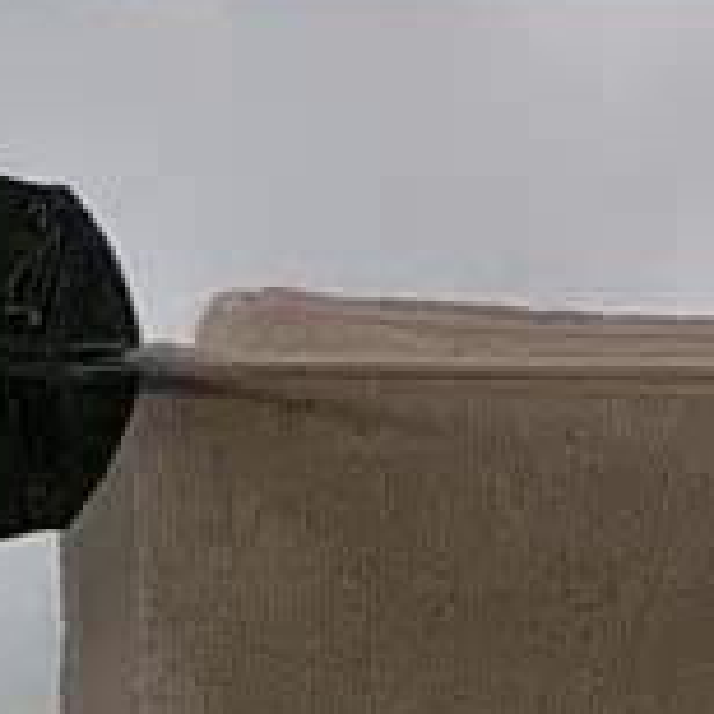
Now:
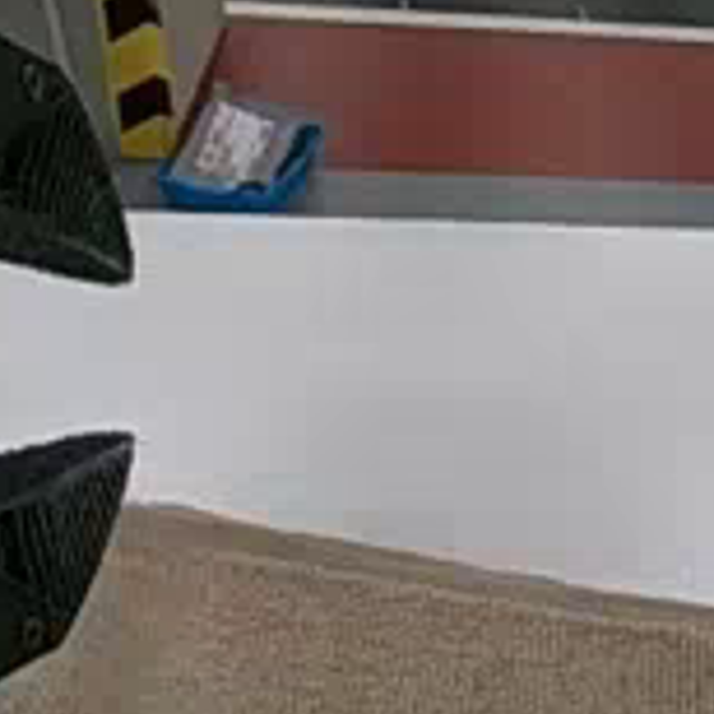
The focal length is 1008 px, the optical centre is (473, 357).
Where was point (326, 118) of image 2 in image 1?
out of view
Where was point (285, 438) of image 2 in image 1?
[459, 133]
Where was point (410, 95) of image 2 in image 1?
out of view
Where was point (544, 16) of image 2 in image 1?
out of view
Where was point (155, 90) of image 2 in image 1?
out of view
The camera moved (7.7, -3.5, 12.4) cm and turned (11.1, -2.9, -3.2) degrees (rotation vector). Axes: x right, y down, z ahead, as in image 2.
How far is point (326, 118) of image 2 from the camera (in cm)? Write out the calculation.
In image 1: out of view, so can't triangulate
Depth by eye ≈ 228.2 cm
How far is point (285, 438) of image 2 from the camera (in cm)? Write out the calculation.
In image 1: (459, 133)
Lens distortion: small
With the camera's turn undone = (459, 133) rotated by (-11.1, 2.9, 3.2) degrees = (517, 333)
Disparity in x = 517 - 285 = 232 px
Pixels from centre = 517 - 473 = 44 px
Depth = (focal length * move right - pixels from centre * move ahead) / disparity = (1008 * 7.7 - 44 * 12.4) / 232 = (7761.6 - 545.6) / 232 = 7216 / 232 = 31.1 cm
